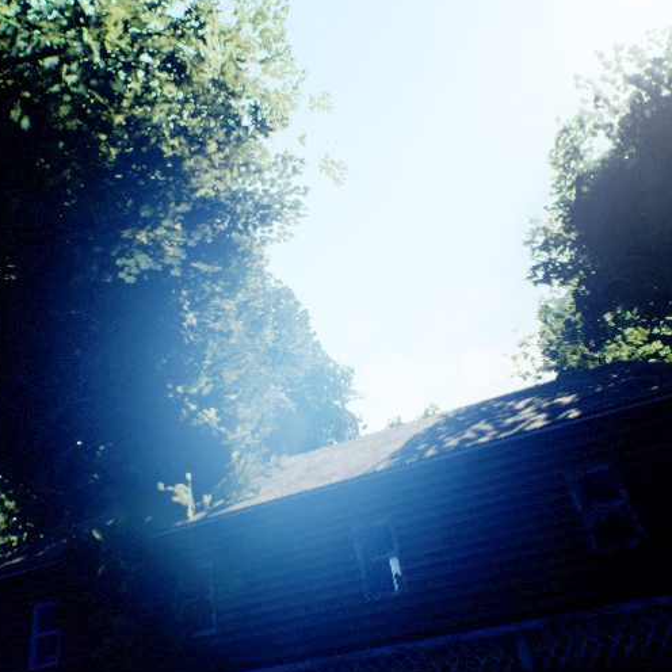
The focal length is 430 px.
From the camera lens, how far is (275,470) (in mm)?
14745

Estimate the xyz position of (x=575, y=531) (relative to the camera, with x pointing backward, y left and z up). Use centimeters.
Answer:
(-895, -499, -409)

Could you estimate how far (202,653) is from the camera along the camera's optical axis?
35.3 ft

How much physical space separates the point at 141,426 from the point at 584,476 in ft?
55.6

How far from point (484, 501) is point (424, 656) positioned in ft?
11.2

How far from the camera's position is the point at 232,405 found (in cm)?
1336

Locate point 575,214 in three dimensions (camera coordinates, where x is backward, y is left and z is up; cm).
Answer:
(-2482, -1393, 705)

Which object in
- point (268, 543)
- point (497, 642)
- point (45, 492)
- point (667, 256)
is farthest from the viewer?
point (667, 256)

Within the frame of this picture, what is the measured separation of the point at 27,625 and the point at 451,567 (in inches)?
487

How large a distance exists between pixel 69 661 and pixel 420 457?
36.8 ft

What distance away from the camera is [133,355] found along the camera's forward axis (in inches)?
511

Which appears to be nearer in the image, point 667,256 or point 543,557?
point 543,557

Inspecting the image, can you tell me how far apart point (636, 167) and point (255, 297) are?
23916mm

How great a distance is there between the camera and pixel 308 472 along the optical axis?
12.3 m

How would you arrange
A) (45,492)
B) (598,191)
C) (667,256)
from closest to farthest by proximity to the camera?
(45,492) → (667,256) → (598,191)

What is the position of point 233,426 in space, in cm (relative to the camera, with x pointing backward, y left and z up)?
(-1329, 310, -274)

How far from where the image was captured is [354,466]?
1080 cm

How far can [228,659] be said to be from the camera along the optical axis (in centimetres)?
1054

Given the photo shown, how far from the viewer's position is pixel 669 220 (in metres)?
21.8

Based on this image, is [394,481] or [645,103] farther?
[645,103]

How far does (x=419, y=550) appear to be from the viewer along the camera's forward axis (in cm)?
988

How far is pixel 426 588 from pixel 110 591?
8.10m
